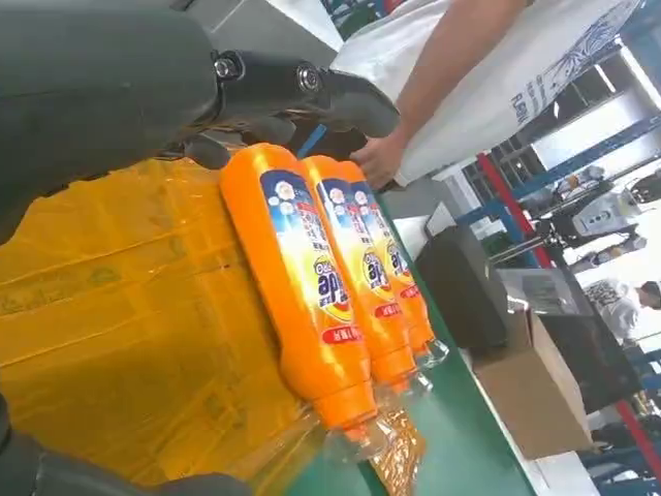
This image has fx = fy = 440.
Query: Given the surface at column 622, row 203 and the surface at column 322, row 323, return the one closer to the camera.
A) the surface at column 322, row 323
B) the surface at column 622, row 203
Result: A
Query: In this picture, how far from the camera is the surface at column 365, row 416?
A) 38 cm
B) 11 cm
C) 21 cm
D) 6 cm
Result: A
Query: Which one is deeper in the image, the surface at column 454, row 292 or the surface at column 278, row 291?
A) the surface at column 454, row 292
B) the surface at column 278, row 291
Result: A
